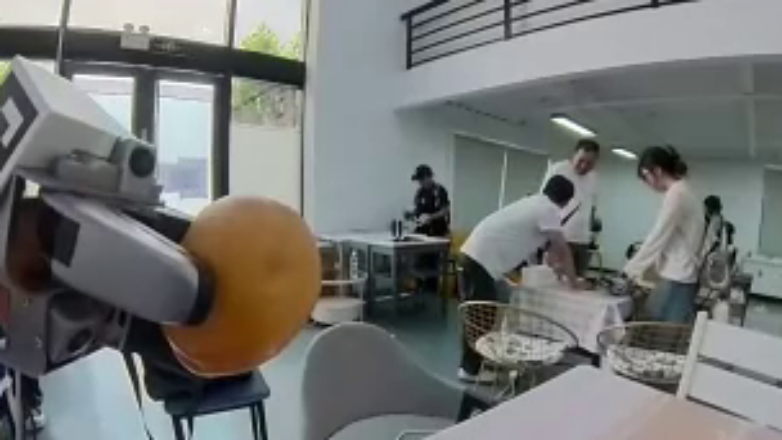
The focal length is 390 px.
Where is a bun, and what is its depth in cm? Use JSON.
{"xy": [245, 281], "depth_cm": 14.5}
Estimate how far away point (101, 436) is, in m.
1.676
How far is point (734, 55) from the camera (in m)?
2.166
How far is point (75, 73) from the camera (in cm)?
277.5
